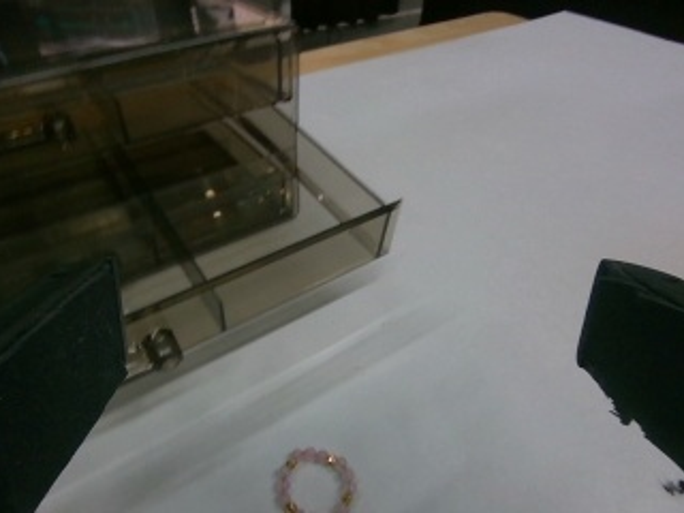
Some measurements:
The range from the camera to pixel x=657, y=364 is 75 millimeters.
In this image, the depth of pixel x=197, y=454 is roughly 164 millimeters.
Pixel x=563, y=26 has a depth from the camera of 550 millimeters.
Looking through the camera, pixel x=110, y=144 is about 176 millimeters away.
